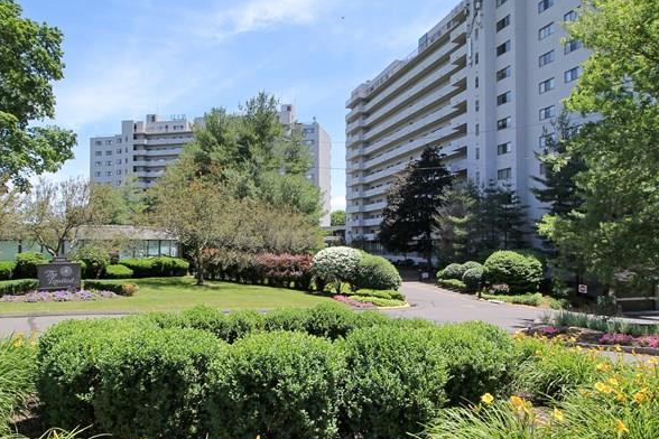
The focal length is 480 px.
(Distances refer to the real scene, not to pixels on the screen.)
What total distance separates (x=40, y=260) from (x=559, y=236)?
27.3 metres

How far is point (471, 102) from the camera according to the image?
1966 inches

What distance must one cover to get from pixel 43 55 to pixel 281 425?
2924cm

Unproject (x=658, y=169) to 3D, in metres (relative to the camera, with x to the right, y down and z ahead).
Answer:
(10.11, -1.54, 14.70)

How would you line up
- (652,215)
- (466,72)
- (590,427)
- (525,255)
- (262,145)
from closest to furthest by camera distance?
(590,427)
(652,215)
(525,255)
(262,145)
(466,72)

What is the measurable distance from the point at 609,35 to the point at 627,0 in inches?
46.2

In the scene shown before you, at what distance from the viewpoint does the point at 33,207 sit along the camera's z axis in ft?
74.6

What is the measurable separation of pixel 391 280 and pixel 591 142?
41.5 feet

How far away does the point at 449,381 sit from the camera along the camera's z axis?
458 cm

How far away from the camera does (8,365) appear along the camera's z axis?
514 cm

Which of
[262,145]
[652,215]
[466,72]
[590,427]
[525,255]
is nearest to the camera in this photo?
[590,427]

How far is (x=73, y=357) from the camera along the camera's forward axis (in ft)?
14.6

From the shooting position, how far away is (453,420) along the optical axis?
14.0 feet

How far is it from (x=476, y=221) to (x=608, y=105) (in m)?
25.2

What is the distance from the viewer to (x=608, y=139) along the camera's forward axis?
15.5 meters

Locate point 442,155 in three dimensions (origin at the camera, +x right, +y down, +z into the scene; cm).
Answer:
(1286, -737, 5462)

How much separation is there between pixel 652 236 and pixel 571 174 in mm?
21273

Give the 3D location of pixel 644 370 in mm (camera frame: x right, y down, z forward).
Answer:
(3299, 1576, 5020)

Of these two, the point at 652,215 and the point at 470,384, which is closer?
the point at 470,384

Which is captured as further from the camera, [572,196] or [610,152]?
[572,196]

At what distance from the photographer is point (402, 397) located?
406 centimetres

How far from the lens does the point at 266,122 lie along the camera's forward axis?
43400 mm

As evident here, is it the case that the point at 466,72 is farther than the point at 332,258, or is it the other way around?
the point at 466,72
